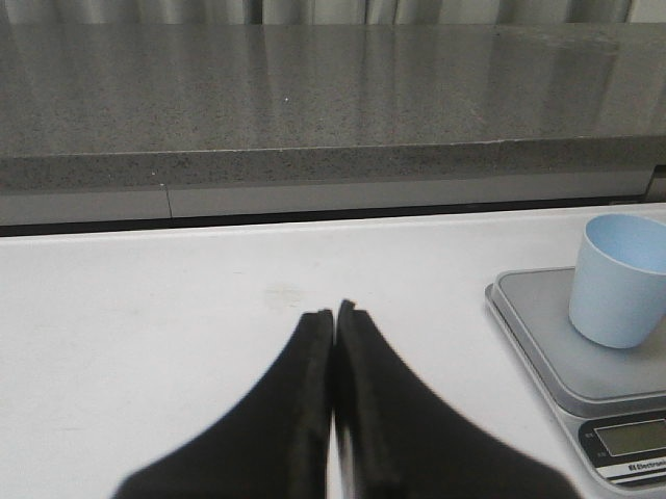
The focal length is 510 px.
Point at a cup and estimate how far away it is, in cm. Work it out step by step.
Pixel: (618, 291)
Edges: (617, 214), (617, 347)
Apparent span = 347 - 214 = 133 px
Actual span ≈ 10.0 cm
Distance from the camera = focal length · actual span / apparent span = 510 · 10.0 / 133 = 38.3 cm
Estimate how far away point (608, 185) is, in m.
0.64
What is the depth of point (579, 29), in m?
1.06
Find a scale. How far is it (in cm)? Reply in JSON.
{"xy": [605, 392], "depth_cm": 35.7}
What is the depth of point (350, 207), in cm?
60.8
